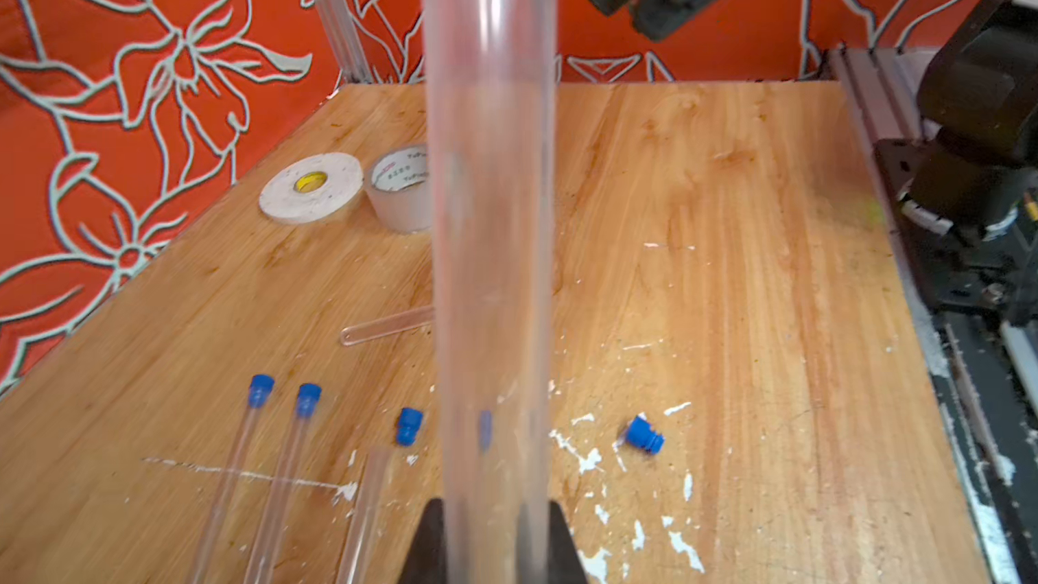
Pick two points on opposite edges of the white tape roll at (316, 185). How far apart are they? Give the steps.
Real size ~ 12.0 cm
Edge pixels: (264, 212), (359, 165)
Size in the image = sqrt((359 - 264)**2 + (212 - 165)**2) = 106 px
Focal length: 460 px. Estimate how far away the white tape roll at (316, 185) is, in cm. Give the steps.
Depth = focal length * real size / size in the image = 460 * 12.0 / 106 = 52.1 cm
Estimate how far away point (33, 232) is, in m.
0.447
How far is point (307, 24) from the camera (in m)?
0.737
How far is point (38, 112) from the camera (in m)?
0.440
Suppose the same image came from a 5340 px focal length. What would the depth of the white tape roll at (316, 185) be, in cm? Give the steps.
Depth = focal length * real size / size in the image = 5340 * 12.0 / 106 = 604.5 cm
